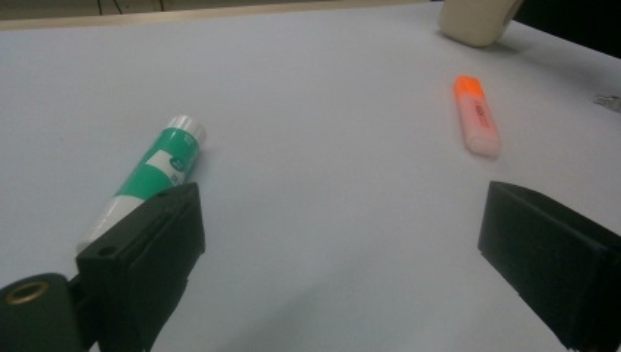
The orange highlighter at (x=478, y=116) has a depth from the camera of 26.4 centimetres.
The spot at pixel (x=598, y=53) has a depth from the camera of 46.6 centimetres.
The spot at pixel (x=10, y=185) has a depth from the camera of 17.6 centimetres.
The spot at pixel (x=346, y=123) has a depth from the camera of 25.8 centimetres.
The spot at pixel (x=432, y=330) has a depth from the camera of 14.6 centimetres.
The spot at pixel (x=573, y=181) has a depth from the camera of 23.9 centimetres.
